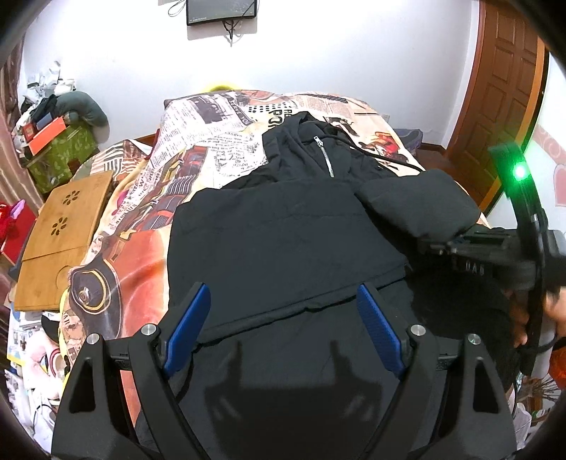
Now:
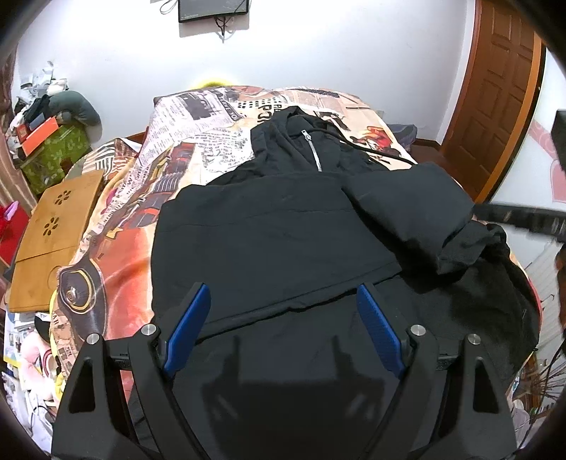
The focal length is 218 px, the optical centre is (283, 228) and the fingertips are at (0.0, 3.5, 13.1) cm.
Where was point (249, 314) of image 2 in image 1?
[255, 318]
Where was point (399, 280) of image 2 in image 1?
[405, 282]
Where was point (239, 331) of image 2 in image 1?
[247, 334]
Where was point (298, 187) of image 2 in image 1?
[311, 193]
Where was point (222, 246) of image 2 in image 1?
[237, 249]
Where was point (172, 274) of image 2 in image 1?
[187, 276]
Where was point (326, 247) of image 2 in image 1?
[338, 251]
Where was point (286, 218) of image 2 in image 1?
[300, 223]
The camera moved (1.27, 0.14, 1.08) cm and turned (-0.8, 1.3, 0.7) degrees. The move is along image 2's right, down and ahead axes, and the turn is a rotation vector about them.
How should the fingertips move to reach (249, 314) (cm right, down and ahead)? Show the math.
Same point in image 1: (255, 318)
Lens distortion: small
With the camera's turn undone = (255, 318) rotated by (0.8, -1.3, -0.7) degrees = (251, 315)
Parallax in x = 251 - 249 = 2 px, too small to triangulate
Estimated depth ≈ 20.3 cm
Right of the camera ≈ -3.4 cm
Down from the camera ≈ 8.6 cm
Offset = (right, down, depth) - fingertips = (-3.4, 8.6, 20.3) - (0.0, 3.5, 13.1) = (-3.4, 5.1, 7.2) cm
Is that point where the fingertips would close? no
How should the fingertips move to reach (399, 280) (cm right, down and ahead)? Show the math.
Same point in image 1: (405, 282)
Lens distortion: too large to triangulate
Estimated depth ≈ 23.0 cm
Right of the camera ≈ 13.9 cm
Down from the camera ≈ 6.2 cm
Offset = (right, down, depth) - fingertips = (13.9, 6.2, 23.0) - (0.0, 3.5, 13.1) = (13.9, 2.7, 9.9) cm
Is that point where the fingertips would close? no
